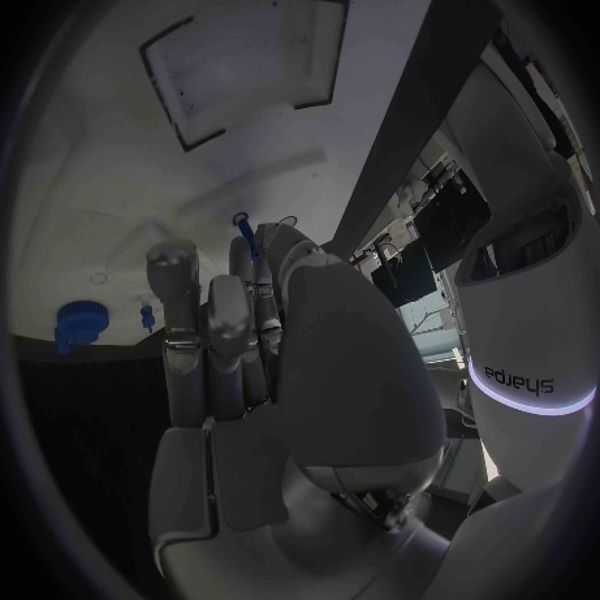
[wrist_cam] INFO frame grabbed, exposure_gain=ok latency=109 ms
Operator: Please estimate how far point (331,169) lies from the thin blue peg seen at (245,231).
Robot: 81 mm
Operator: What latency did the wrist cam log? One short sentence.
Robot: The logged latency was 109 ms.
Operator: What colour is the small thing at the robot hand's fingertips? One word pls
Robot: Blue
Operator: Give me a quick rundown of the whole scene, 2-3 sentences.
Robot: A grey multi-fingered robot hand reaches over a pale work surface, with a small blue piece at its fingertips. A ridged round blue part and another small blue piece sit to the left, and a dark-edged rectangular outline is at the top. On the right there's a white robot arm with a glowing ring, with a cluttered room behind it.
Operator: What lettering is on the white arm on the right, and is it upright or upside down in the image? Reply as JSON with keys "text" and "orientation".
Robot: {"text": "sharpa", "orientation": "upside down"}
